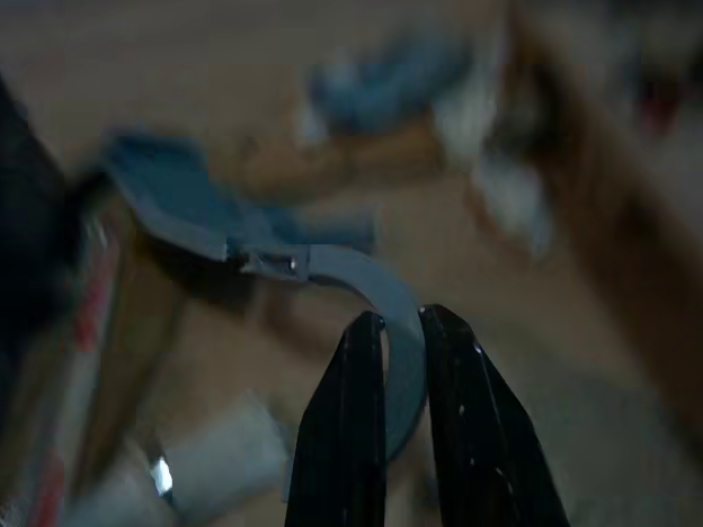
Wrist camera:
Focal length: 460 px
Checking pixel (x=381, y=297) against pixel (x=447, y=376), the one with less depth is pixel (x=447, y=376).
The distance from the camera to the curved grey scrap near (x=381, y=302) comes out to 10.5cm.
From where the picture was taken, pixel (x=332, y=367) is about 8.3cm away.
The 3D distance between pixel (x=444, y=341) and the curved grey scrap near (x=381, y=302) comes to 2.3cm.
